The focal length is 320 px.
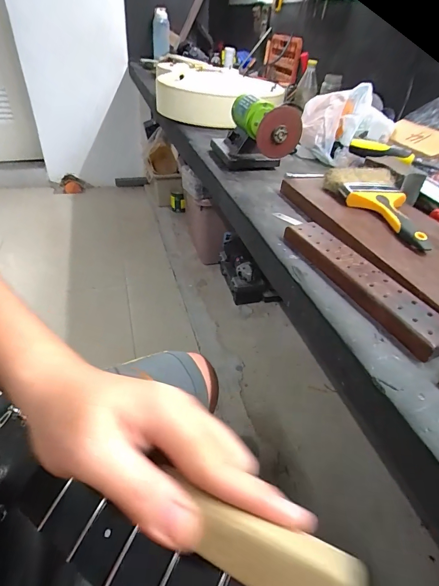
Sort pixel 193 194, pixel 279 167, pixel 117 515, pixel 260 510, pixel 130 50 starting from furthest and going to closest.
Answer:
1. pixel 130 50
2. pixel 193 194
3. pixel 279 167
4. pixel 117 515
5. pixel 260 510

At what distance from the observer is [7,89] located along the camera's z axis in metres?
2.157

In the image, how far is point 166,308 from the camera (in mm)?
1506

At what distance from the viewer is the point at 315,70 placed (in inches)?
39.44

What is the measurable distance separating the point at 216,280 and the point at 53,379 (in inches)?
53.02

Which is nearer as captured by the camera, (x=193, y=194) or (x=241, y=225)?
(x=241, y=225)

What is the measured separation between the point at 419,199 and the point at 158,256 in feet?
4.614

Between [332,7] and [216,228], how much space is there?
885mm

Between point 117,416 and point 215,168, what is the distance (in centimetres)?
62.1

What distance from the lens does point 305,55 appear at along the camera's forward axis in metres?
1.074

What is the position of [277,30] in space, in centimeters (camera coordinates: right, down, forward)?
(23.1, -105.0, 130.0)

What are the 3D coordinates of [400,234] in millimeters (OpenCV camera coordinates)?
(250, -80, 447)

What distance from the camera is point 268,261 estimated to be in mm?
502

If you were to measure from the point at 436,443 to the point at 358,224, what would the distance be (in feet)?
1.034

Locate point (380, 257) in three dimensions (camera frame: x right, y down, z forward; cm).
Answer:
(20.4, -4.5, 41.1)

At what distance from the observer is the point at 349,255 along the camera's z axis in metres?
0.415

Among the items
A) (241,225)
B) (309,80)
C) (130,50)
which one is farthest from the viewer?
(130,50)

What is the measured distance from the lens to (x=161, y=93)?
1.012 meters

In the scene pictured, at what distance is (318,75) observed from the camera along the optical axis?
1016 millimetres

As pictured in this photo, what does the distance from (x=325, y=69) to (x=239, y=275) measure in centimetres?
76.2

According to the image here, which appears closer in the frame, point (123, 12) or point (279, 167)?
point (279, 167)

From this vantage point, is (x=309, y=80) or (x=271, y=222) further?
(x=309, y=80)

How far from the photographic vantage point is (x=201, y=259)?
178.3 centimetres
